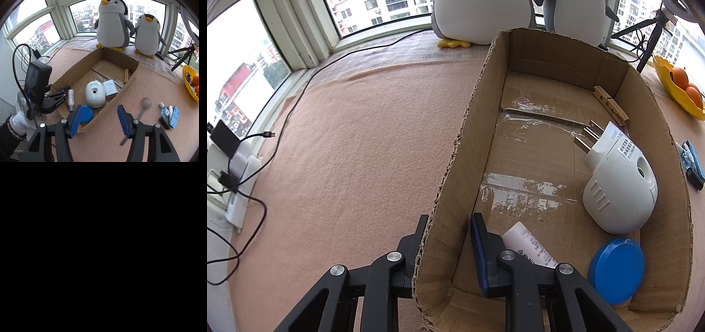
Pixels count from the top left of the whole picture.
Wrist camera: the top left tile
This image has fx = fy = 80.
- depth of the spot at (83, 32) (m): 0.52
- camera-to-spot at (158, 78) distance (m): 0.24
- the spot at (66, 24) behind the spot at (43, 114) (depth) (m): 0.26
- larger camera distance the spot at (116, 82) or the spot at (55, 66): spot at (55, 66)
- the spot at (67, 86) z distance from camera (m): 0.25
